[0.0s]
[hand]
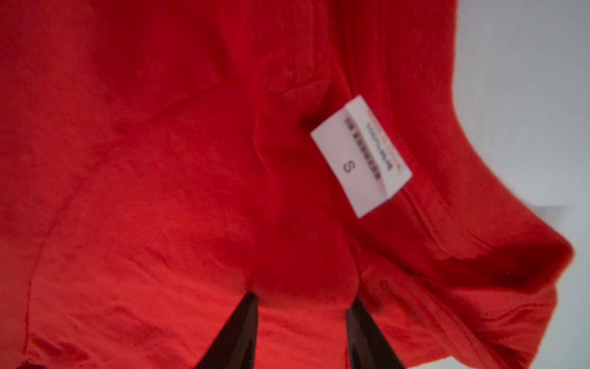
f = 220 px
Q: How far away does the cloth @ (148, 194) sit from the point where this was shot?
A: About 0.081 m
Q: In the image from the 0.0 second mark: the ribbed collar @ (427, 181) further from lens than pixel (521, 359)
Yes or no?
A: No
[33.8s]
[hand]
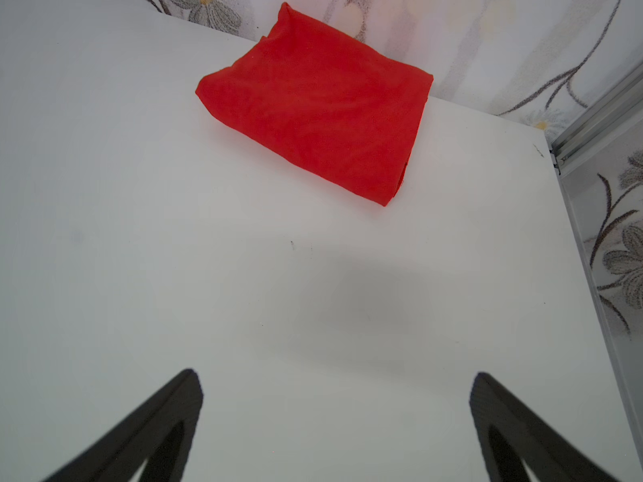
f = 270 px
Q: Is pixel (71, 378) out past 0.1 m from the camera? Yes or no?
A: Yes
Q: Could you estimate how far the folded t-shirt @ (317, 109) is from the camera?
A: About 0.318 m
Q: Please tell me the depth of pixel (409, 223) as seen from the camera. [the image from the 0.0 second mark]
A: About 0.087 m
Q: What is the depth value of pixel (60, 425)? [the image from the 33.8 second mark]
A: About 0.190 m
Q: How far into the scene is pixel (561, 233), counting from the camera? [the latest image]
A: About 0.342 m
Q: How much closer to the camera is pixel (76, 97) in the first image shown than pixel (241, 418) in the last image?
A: 0.137 m
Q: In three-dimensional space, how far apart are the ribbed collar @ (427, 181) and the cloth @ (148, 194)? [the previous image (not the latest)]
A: About 0.100 m
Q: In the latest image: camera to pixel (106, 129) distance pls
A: About 0.301 m
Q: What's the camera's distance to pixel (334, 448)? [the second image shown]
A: About 0.207 m
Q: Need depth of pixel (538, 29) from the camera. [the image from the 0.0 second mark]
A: About 0.064 m
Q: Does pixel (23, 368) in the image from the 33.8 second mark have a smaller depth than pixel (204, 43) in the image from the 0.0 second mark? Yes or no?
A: No
